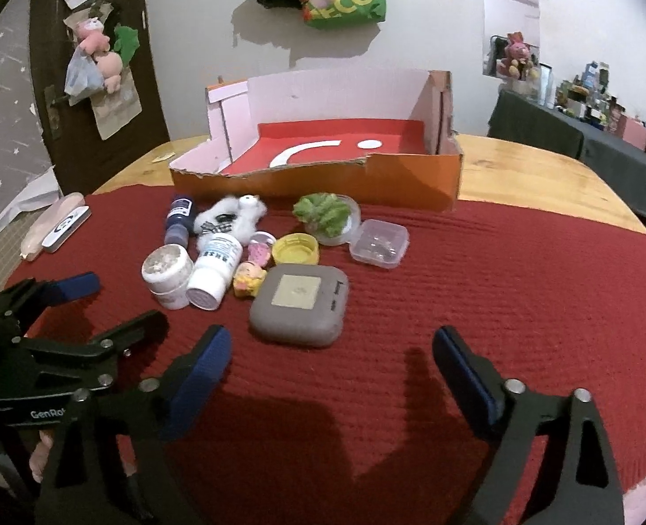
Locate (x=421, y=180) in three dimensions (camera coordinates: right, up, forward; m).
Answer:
(0.074, 0.061, 0.189)

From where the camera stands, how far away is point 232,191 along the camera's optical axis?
0.237m

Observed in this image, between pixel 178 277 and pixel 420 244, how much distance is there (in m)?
0.161

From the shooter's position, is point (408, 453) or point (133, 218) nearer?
point (408, 453)

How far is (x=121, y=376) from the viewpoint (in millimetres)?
122

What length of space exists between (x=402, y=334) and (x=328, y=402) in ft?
0.167

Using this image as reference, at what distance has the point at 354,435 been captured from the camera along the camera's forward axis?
9.8 centimetres

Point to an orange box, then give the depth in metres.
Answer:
[377,177], 0.196 metres

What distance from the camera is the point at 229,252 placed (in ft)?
0.555

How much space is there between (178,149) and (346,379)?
57.3cm

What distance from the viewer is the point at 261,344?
138 millimetres

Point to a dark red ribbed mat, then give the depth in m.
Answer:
(465, 280), 0.153 m

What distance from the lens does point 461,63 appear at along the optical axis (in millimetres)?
826

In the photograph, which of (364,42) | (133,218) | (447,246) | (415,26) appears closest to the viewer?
(447,246)

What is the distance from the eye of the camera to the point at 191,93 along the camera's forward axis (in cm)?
127.4

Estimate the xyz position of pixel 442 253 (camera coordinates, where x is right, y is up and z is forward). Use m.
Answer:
(0.082, 0.006, 0.174)

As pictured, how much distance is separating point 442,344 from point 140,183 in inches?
18.37

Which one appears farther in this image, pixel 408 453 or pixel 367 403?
pixel 367 403

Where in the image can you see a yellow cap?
[295, 248]

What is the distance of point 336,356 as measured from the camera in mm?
128

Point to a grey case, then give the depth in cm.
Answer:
(299, 306), 13.4 cm
